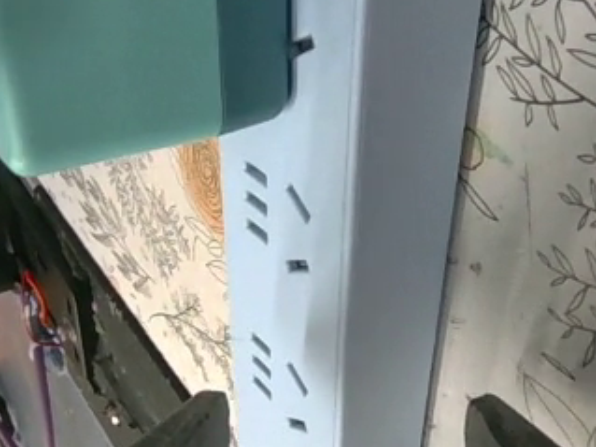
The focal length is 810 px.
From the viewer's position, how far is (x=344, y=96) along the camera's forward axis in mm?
126

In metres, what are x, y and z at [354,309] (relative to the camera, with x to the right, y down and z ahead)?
(0.010, 0.016, 0.145)

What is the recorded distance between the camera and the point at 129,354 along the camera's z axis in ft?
1.23

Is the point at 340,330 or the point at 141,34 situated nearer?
the point at 141,34

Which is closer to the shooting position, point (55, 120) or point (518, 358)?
point (55, 120)

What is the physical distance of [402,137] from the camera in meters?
0.13

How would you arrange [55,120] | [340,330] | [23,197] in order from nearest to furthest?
[55,120], [340,330], [23,197]

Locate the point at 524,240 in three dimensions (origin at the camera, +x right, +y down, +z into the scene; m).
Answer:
(0.040, 0.003, 0.141)

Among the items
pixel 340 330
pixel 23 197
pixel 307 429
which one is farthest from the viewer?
pixel 23 197

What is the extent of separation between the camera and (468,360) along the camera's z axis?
0.16m

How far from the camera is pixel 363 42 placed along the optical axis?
0.12 m

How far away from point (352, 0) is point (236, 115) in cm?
2.6

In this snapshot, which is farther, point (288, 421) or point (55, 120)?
point (288, 421)

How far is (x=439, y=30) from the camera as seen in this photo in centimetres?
12.8

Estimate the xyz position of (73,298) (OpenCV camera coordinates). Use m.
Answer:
(-0.108, 0.037, 0.398)

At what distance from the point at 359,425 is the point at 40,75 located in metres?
0.09

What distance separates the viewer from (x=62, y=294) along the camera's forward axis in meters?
0.41

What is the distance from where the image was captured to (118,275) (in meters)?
0.35

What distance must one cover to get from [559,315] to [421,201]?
31 millimetres

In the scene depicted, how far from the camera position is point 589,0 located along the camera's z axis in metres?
0.12

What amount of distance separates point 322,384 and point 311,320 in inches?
0.58

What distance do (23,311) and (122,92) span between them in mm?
462

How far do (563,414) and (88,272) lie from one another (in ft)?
0.96
